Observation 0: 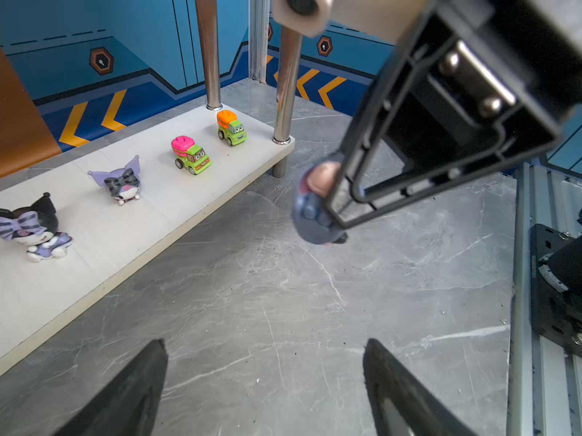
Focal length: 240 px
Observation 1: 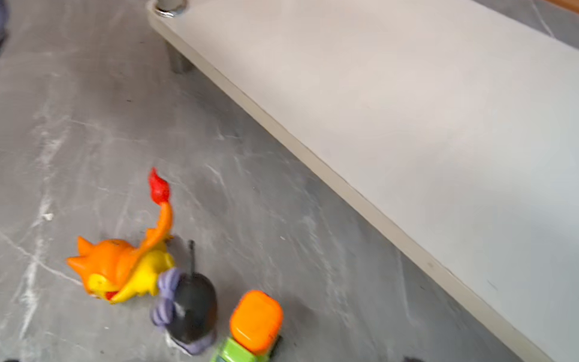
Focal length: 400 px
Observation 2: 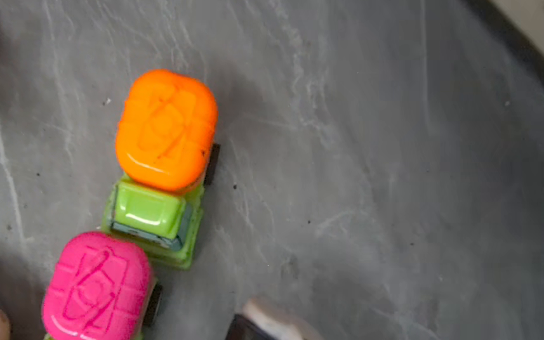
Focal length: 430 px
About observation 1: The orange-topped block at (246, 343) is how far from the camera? 22.9 cm.
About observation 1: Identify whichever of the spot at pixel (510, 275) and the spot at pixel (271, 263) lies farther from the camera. The spot at pixel (271, 263).
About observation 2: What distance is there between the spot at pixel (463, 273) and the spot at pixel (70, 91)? 14.9 cm.
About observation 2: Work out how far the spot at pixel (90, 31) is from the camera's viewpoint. 14.9 cm.
